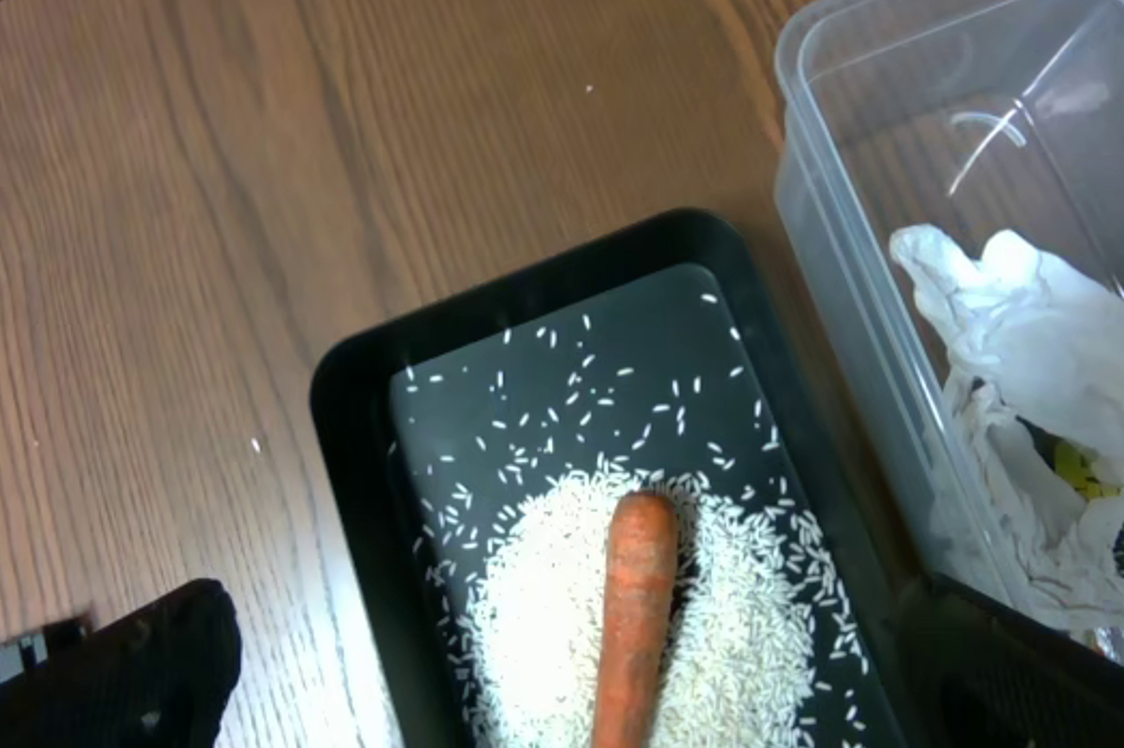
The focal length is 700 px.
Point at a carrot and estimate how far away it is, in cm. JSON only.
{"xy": [643, 540], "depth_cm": 26.6}
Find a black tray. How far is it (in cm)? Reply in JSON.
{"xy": [632, 280], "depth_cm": 31.0}
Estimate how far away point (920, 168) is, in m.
0.300
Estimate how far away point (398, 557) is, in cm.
30.2
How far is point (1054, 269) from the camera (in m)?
0.266
